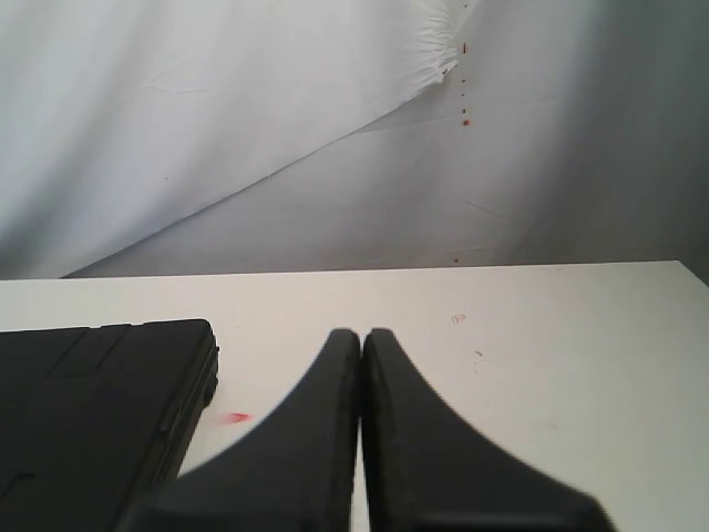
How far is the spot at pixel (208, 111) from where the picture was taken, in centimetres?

About 86.0 centimetres

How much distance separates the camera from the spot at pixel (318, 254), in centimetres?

About 95.7 centimetres

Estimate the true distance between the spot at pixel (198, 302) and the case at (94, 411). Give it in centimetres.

About 27.6 centimetres

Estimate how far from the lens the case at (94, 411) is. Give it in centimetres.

About 38.8 centimetres

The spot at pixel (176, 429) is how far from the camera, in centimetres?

About 39.6 centimetres

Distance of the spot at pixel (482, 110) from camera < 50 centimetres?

No

